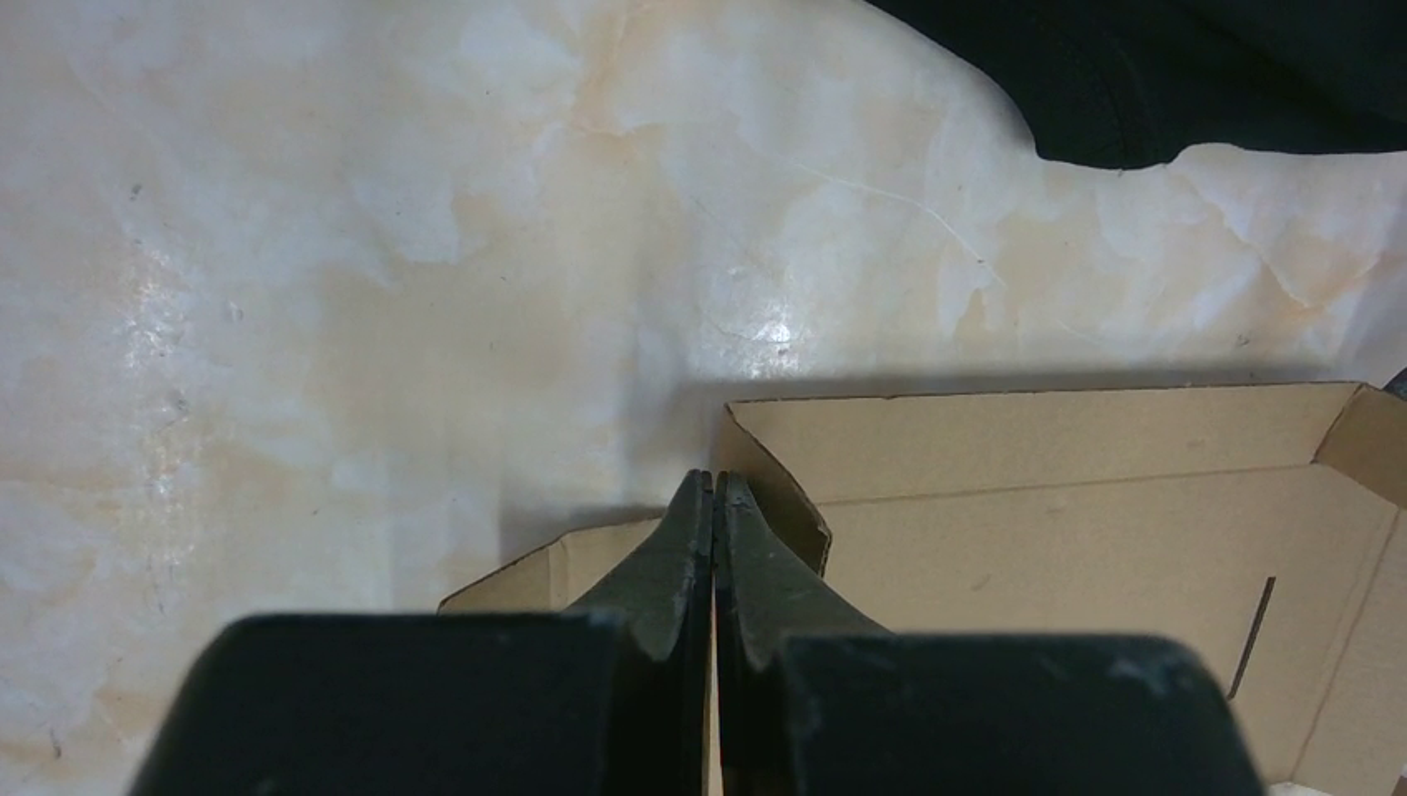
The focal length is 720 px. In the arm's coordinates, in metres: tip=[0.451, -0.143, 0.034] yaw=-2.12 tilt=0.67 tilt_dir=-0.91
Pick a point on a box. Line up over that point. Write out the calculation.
Box: pixel (1175, 513)
Where the gripper would land: (696, 467)
Gap right in the picture: about 0.142 m
Gap up in the picture: about -0.027 m
Picture right, in the arm's axes = (cos(yaw), sin(yaw)) = (cos(-2.12), sin(-2.12)) = (-0.522, -0.853)
Picture up, in the arm's axes = (-sin(yaw), cos(yaw)) = (0.853, -0.522)
Move = gap right * picture right + gap up * picture up = 0.142 * (-0.522, -0.853) + (-0.027) * (0.853, -0.522) = (-0.097, -0.107) m
New position = tip + move = (0.451, -0.143) + (-0.097, -0.107) = (0.354, -0.250) m
Length of the move = sqrt((-0.097)^2 + (-0.107)^2) = 0.144 m
Already lined up (within 0.02 m)? 0.144 >= 0.02, so no
